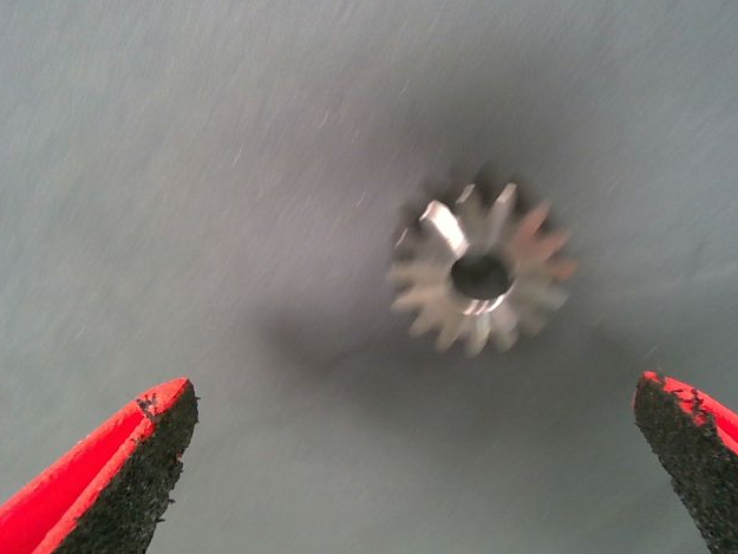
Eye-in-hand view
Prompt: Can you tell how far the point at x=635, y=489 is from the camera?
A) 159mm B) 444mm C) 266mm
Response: A

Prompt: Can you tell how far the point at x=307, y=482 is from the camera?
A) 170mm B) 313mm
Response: A

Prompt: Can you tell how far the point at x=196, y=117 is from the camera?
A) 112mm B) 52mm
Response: A

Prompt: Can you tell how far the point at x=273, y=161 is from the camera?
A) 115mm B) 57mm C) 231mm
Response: A

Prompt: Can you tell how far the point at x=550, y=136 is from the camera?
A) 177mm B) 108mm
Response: B

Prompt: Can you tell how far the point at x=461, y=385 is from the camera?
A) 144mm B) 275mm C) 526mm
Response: A

